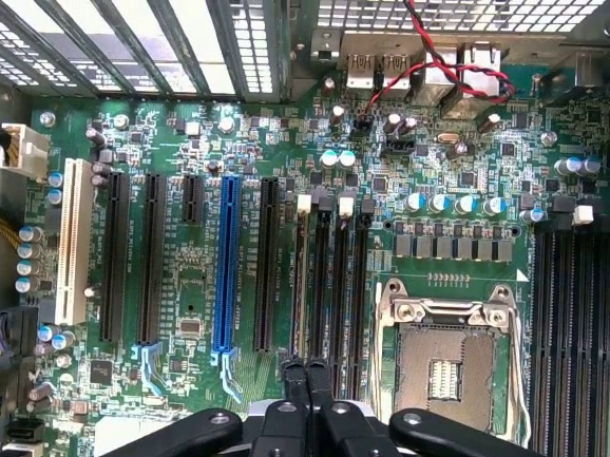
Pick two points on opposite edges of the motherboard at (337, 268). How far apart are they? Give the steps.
Physical size ≈ 27.1 cm
Endpoints: (18, 284), (535, 259)
Size in pixels = √((535 − 18)² + (284 − 259)²) = 518 px
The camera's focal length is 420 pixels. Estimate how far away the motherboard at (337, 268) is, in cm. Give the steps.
Depth = focal length × physical size / size in pixels = 420 × 27.1 / 518 = 22.0 cm
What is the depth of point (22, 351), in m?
0.212
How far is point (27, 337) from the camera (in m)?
0.215
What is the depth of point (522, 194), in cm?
21.5
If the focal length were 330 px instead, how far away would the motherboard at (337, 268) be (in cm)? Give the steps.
Depth = focal length × physical size / size in pixels = 330 × 27.1 / 518 = 17.3 cm
